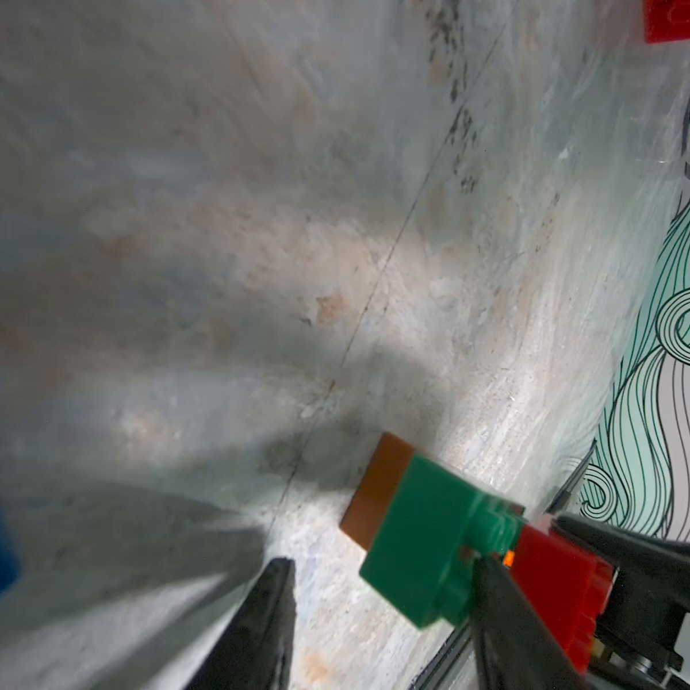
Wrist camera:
How far does the hand need to go straight ahead to be even with the orange brick at x=376, y=484? -> Around 2.6 centimeters.
